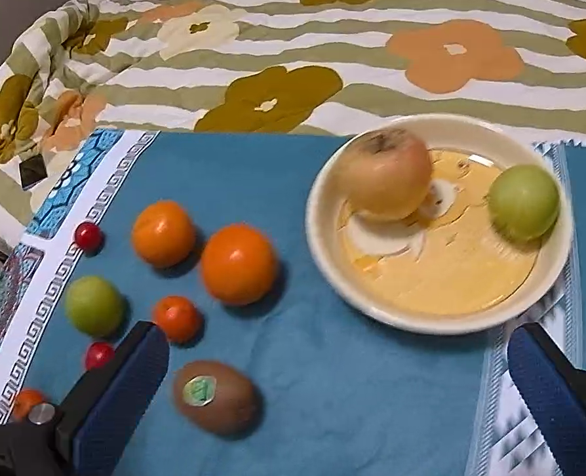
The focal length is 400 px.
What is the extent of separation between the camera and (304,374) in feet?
0.883

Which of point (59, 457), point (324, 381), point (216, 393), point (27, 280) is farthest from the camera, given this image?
point (27, 280)

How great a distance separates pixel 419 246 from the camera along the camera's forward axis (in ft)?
0.971

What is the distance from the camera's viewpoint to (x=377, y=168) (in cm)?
27.1

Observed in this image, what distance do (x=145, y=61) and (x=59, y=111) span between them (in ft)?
0.951

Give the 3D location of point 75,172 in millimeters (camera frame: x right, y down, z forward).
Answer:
(-295, -83, 479)

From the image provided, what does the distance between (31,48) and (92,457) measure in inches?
48.51

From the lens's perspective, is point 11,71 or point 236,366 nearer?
point 236,366

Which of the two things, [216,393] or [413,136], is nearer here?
[216,393]

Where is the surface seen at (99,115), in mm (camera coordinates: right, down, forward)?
(-521, -315, 946)

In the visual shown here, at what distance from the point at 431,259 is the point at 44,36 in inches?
47.93

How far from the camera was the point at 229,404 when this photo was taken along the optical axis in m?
0.234

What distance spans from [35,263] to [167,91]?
0.636 metres

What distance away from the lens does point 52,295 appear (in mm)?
371

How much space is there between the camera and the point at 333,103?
2.321 ft

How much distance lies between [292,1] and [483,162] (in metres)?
0.953

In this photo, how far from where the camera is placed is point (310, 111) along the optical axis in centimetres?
71.4

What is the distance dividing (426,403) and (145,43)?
1.196 metres

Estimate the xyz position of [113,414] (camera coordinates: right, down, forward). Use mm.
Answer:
(-41, 40, 78)

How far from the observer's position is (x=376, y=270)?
0.963 ft

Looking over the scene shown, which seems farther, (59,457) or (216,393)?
(216,393)

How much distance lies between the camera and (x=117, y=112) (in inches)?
36.27

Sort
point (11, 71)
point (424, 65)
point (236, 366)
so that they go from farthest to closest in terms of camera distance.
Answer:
point (11, 71), point (424, 65), point (236, 366)
